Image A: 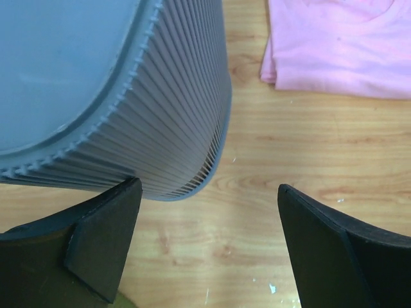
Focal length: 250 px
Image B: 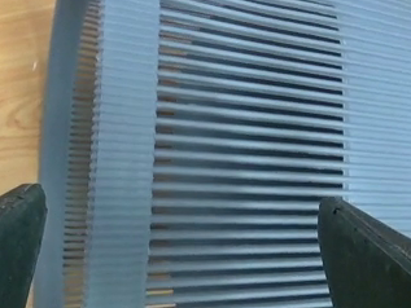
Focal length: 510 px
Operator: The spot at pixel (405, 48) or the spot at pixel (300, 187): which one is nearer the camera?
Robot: the spot at pixel (300, 187)
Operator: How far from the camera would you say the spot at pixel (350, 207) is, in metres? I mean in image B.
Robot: 0.131 metres
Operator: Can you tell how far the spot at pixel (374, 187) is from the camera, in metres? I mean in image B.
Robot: 0.185 metres
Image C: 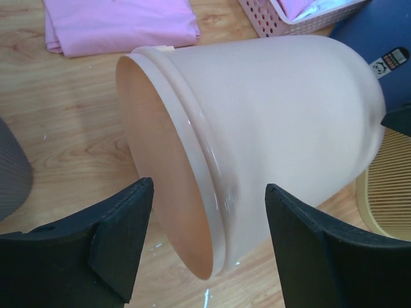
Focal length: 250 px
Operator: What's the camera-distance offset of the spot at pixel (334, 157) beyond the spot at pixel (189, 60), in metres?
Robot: 0.036 metres
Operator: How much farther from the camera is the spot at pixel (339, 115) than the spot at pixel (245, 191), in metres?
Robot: 0.042 metres
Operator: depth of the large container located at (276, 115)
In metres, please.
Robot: 0.176 metres
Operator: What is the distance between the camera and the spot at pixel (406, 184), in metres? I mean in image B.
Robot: 0.192 metres
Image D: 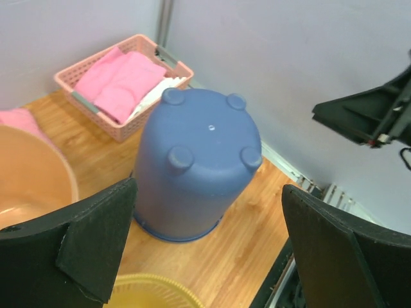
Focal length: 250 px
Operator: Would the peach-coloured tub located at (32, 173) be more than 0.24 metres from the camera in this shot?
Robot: yes
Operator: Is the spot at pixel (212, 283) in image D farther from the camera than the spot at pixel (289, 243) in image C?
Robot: yes
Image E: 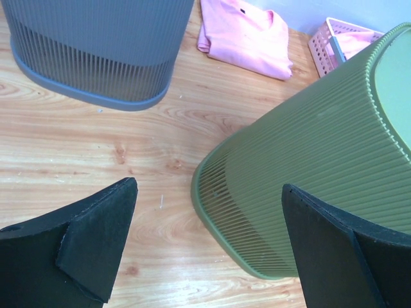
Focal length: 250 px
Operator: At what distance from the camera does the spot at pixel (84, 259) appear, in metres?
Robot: 0.090 metres
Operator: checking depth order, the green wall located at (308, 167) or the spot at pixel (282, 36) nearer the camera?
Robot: the green wall located at (308, 167)
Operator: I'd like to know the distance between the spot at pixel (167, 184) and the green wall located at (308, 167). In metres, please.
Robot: 0.240 metres
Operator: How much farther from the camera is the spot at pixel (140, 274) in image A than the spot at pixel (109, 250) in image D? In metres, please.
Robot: 0.252 metres
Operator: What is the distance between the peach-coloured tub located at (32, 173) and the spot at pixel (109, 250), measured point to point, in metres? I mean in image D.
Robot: 0.419 metres
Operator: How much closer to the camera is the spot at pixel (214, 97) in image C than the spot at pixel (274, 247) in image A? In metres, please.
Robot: 0.200 metres
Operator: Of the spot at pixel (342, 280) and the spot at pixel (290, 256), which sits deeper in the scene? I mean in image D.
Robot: the spot at pixel (290, 256)
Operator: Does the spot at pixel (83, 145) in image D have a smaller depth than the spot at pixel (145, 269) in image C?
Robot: no
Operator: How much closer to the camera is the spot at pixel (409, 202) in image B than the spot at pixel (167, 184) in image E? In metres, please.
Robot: 0.212 metres
